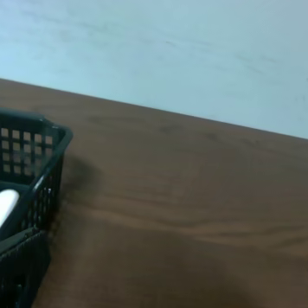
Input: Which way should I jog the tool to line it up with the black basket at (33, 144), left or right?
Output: Left.
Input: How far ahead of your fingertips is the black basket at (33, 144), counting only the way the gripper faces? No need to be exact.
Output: 22 centimeters.
